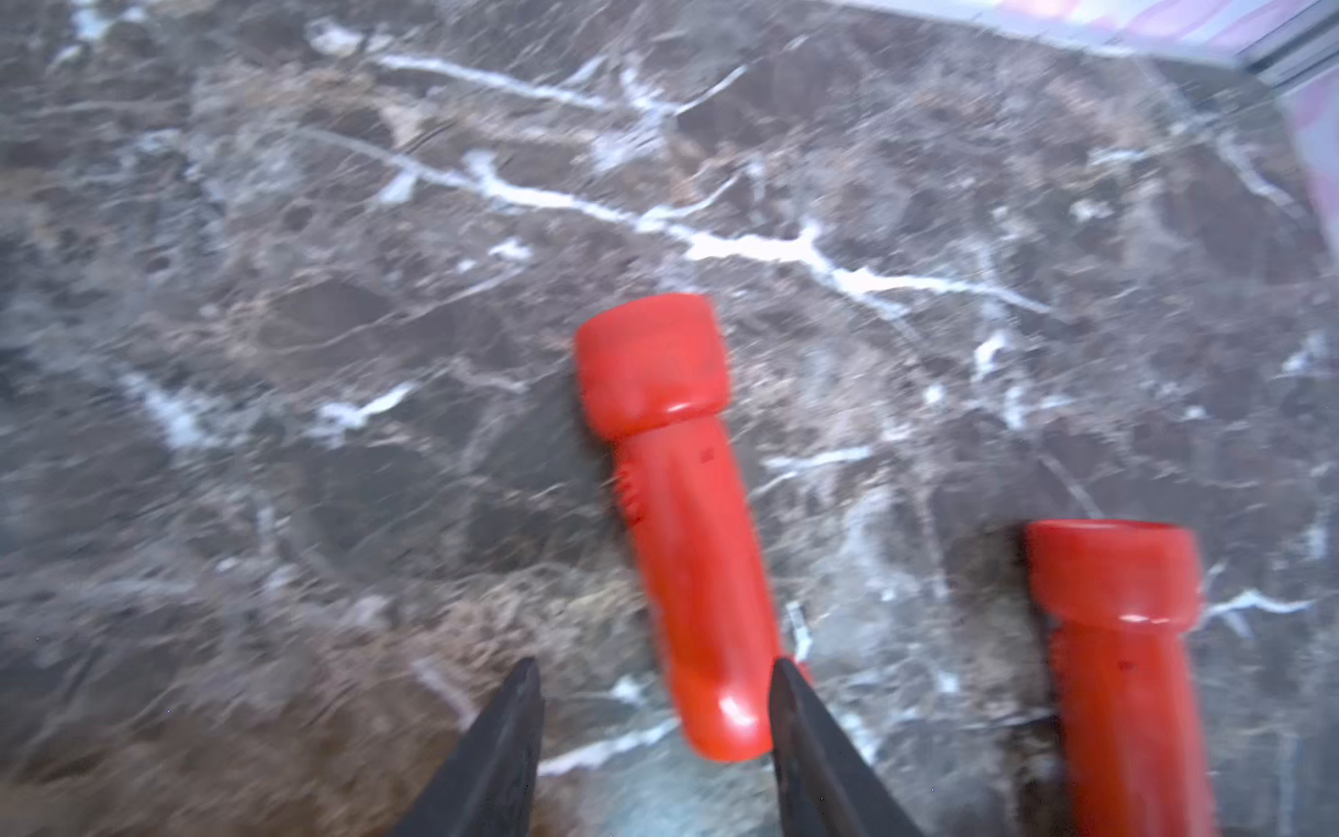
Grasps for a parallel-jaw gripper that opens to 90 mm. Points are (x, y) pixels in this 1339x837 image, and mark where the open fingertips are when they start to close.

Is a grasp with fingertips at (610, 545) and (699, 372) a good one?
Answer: No

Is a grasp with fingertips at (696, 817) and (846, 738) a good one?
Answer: No

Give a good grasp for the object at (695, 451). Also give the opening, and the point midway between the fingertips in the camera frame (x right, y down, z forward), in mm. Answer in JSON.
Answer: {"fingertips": [[590, 550], [749, 494]], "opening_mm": 55, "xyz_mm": [6, 31, 150]}

